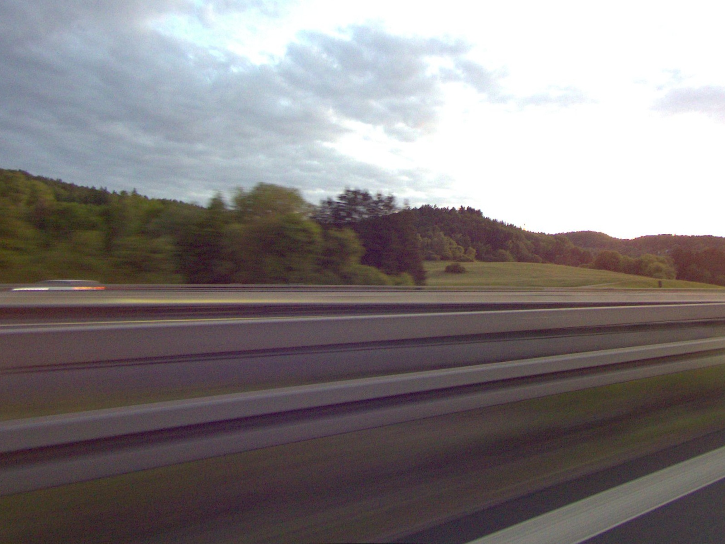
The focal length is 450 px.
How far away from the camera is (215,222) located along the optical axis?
6740cm

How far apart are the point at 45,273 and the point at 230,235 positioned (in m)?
24.2

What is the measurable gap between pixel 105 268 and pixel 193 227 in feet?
66.1

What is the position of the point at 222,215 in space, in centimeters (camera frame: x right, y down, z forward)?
(-2151, -834, 6890)

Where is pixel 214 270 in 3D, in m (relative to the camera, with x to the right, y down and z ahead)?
(-21.13, -0.17, 63.84)

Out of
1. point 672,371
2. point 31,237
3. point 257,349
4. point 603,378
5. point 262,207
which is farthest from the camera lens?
point 262,207

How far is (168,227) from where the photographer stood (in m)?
70.9

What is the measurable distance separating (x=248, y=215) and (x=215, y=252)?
10874mm

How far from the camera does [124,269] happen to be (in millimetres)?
48287

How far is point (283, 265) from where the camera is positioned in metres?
55.3

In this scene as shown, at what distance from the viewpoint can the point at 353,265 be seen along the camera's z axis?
200ft

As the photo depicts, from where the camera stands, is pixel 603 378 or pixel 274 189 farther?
pixel 274 189

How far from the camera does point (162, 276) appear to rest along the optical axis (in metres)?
50.2

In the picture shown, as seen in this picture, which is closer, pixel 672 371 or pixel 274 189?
pixel 672 371

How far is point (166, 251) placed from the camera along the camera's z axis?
50.7 m

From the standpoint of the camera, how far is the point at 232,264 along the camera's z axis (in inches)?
2503

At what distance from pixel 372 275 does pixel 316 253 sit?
8.66 m

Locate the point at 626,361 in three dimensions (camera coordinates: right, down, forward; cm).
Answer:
(276, 90, 461)

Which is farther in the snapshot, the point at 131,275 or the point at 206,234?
the point at 206,234

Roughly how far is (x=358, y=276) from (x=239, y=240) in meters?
17.9

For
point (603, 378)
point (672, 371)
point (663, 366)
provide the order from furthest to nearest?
point (672, 371), point (663, 366), point (603, 378)

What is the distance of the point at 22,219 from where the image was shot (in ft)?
150

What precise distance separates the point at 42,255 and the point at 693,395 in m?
54.2
